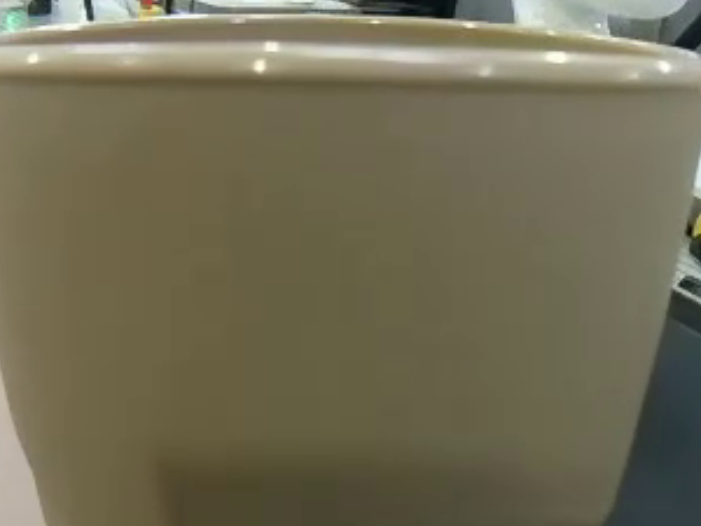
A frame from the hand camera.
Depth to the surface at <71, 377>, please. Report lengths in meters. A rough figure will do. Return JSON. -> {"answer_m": 0.06}
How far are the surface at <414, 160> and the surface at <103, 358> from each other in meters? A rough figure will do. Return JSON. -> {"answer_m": 0.03}
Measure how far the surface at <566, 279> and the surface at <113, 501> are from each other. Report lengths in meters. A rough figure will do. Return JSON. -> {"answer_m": 0.04}
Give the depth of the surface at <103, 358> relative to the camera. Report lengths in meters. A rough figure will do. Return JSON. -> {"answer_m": 0.06}
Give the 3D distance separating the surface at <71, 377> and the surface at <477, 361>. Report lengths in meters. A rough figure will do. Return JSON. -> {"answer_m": 0.03}
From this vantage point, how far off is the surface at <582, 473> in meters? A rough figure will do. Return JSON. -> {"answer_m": 0.07}
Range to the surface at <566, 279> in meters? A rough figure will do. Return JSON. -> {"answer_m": 0.06}
